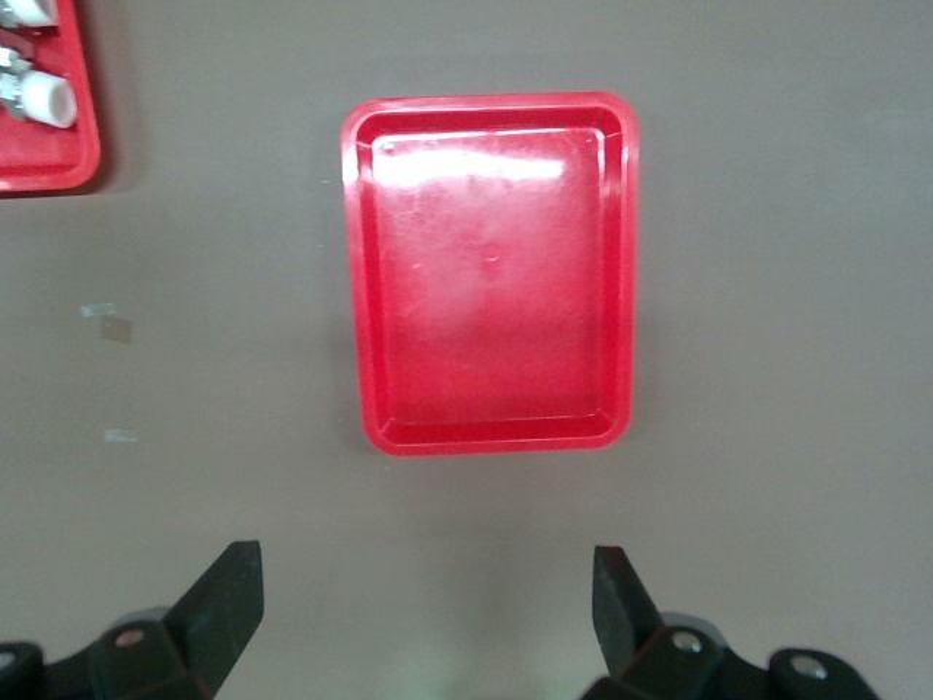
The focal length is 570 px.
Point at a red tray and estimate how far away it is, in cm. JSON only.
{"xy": [490, 204], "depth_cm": 53.7}
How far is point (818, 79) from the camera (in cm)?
51.9
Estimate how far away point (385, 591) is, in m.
0.627
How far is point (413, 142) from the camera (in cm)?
52.2
